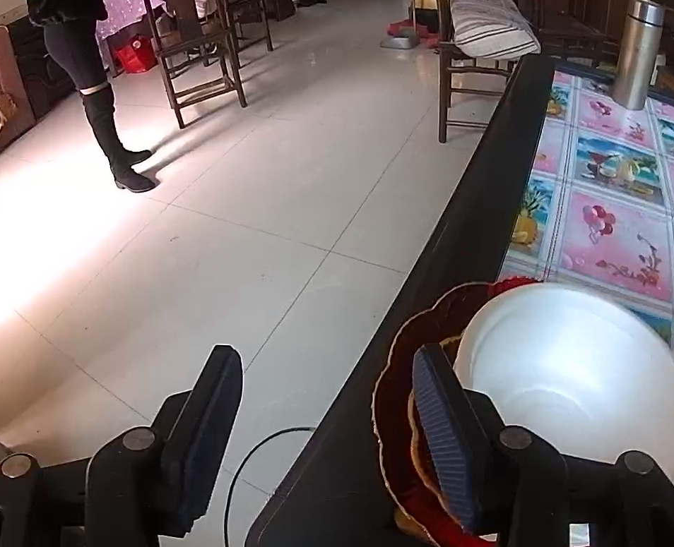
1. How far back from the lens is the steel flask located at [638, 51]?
That's 1.6 feet.
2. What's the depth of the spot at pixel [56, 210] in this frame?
6.0 feet.
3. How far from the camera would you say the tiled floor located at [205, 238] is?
It's roughly 5.2 feet from the lens.
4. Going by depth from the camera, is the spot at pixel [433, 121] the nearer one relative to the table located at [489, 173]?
No.
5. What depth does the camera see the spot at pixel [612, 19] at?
Close to 7.5 feet.
